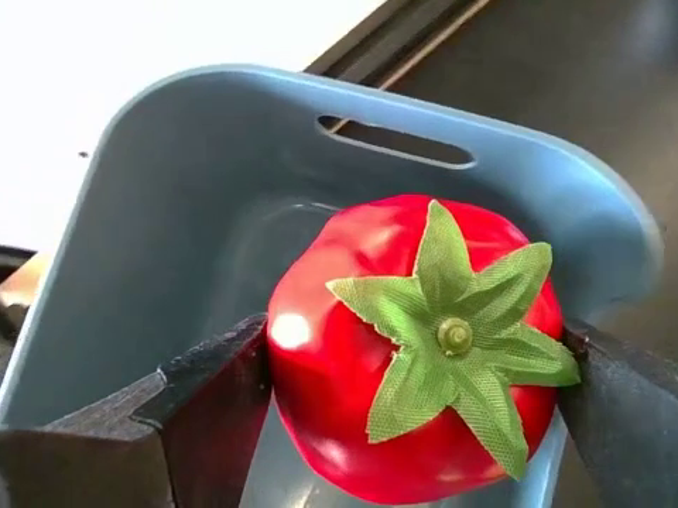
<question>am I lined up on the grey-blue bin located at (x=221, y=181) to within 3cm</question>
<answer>No.</answer>
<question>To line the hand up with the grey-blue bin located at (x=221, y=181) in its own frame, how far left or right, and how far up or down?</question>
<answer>Move 6.3cm left and 2.6cm up.</answer>
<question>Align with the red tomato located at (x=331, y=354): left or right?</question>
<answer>From what I can see, left.</answer>
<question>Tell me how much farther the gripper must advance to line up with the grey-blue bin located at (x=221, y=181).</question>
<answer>Around 6.1cm to go.</answer>
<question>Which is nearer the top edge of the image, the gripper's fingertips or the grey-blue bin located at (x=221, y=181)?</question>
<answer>The grey-blue bin located at (x=221, y=181) is closer to the top edge than the gripper's fingertips.</answer>
